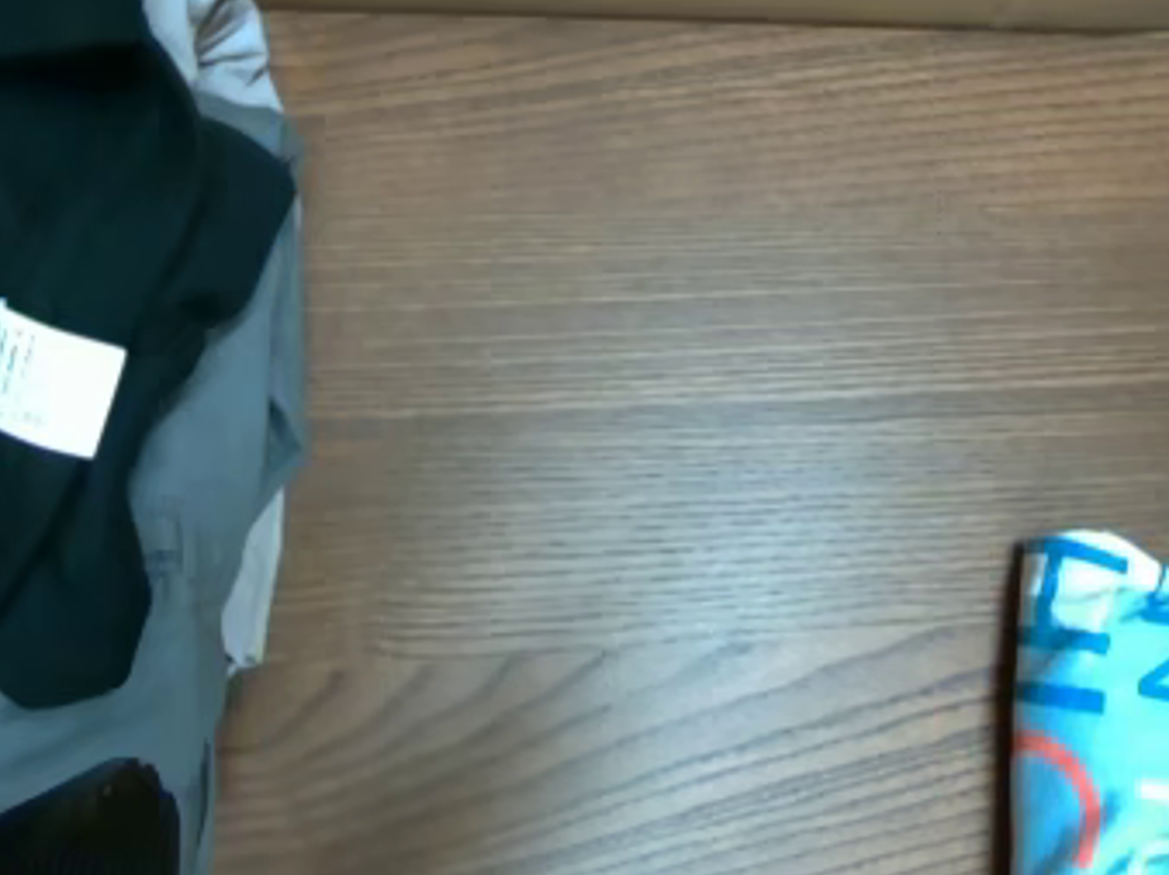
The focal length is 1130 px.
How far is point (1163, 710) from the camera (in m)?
0.396
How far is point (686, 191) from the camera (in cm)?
45.5
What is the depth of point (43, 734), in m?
0.300
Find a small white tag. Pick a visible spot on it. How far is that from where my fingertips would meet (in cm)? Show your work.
Where the fingertips would meet: pixel (704, 825), depth ≈ 9.5 cm
Small white tag: pixel (46, 371), depth ≈ 24.6 cm
Forward = object depth − fingertip depth = 24.6 − 9.5 = 15.1 cm
Right of the fingertips ≈ -14.7 cm
Down from the fingertips ≈ -4.6 cm
Distance = √(forward² + right² + down²) = √(15.1² + (-14.7)² + (-4.6)²) = 21.6 cm
